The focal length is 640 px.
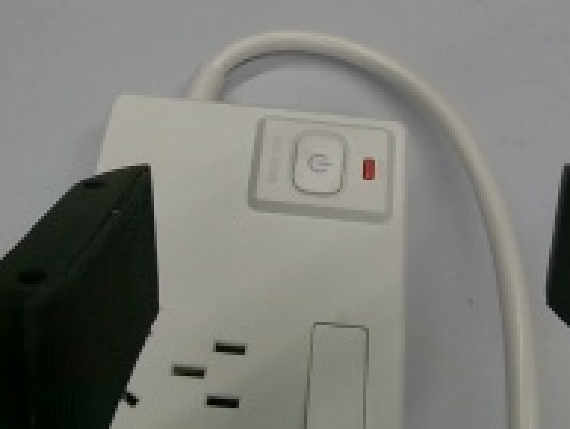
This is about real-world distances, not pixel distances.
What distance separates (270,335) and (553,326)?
0.285 ft

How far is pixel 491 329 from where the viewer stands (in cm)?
18.5

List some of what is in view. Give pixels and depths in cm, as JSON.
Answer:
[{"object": "white power strip", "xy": [279, 338], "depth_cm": 15.8}]

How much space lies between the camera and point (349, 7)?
231mm

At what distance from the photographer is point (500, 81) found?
21.9 centimetres

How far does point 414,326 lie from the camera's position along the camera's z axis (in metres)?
0.18

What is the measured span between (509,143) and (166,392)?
0.13 m

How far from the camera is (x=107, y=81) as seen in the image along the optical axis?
218 mm

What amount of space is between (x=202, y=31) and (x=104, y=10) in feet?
0.12

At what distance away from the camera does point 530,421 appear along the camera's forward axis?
5.67 inches

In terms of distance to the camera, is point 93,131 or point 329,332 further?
point 93,131

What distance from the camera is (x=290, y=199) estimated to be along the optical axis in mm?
172

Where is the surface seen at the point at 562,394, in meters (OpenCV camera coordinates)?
(0.078, 0.051, 0.178)

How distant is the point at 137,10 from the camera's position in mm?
230

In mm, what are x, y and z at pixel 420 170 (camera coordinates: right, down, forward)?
(44, -14, 205)

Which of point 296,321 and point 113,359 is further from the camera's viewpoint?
point 296,321

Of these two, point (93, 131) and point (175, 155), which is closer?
point (175, 155)
